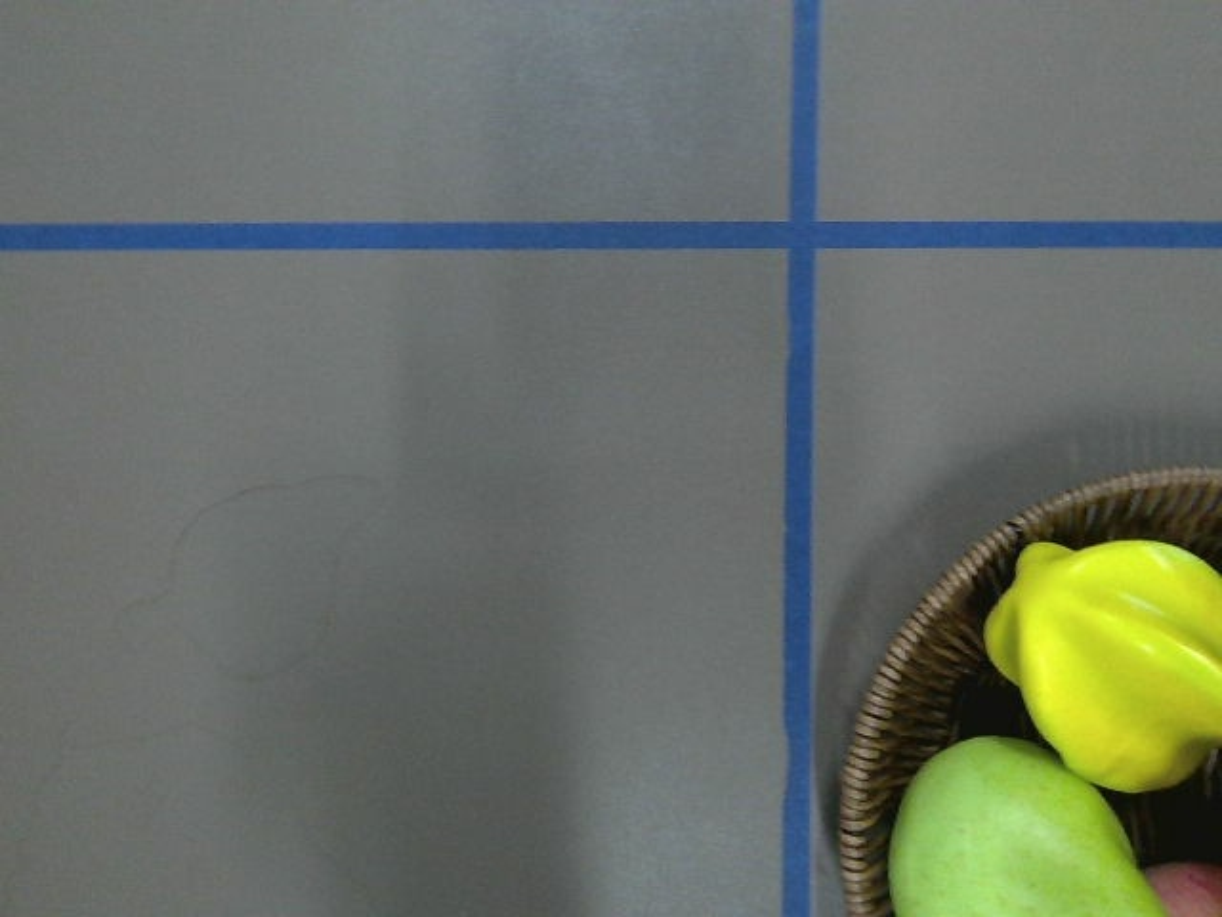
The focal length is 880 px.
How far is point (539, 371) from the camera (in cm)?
32.8
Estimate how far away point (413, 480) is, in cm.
32.3
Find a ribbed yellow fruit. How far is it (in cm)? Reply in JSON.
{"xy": [1117, 660], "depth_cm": 25.2}
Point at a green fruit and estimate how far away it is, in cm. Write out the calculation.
Position in the image: (1003, 841)
Opposite edges: (894, 827), (1121, 827)
Apparent size = 1121 - 894 = 227 px
Physical size: about 6.4 cm
Distance from the camera = focal length * physical size / apparent size = 880 * 6.4 / 227 = 24.8 cm
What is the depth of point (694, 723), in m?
0.323
